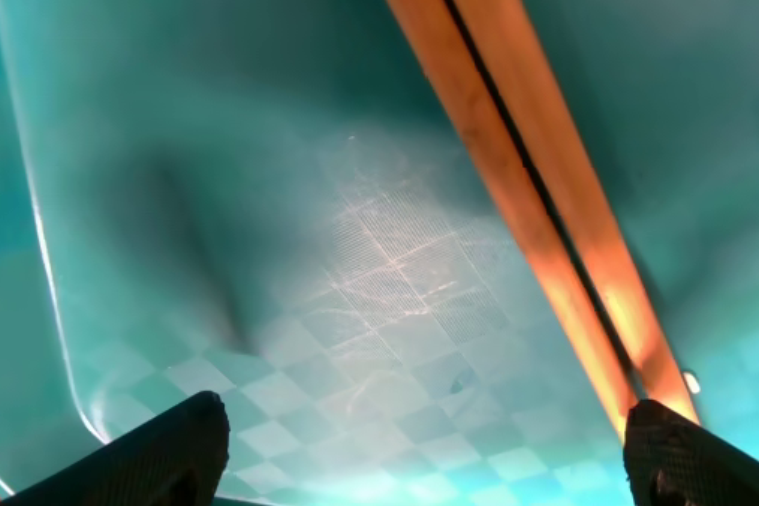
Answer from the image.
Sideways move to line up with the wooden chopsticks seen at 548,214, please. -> 22 mm to the right
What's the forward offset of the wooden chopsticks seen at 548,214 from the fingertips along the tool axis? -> 7 mm
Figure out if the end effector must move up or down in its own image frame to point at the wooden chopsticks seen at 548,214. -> up
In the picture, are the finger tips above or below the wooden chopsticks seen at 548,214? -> below
